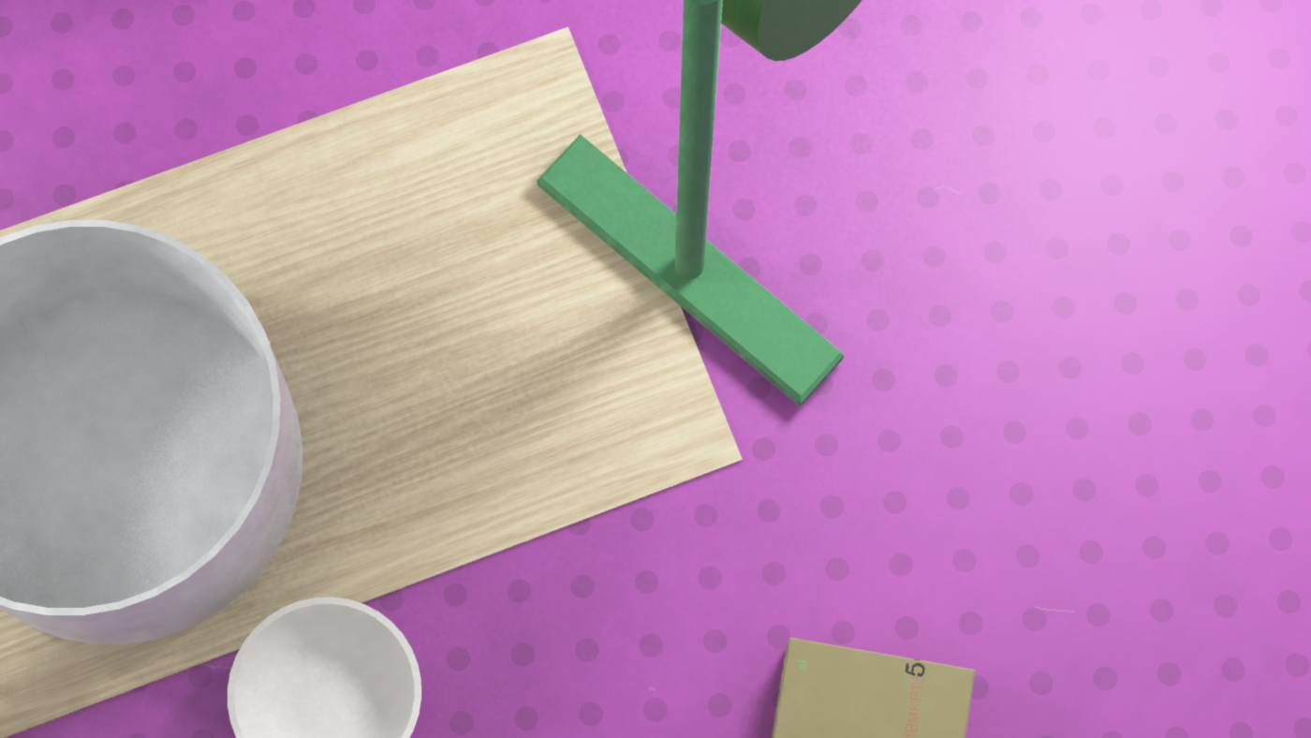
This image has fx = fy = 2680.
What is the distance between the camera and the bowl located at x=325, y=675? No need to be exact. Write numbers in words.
One hundred eighteen centimetres.
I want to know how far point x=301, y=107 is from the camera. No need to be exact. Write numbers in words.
One hundred twenty-five centimetres.
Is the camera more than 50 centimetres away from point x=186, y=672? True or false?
True.
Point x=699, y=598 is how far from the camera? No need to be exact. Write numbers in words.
One hundred twenty centimetres.
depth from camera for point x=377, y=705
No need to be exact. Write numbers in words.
One hundred eighteen centimetres.
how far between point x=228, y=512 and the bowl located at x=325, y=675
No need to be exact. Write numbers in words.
Nine centimetres.
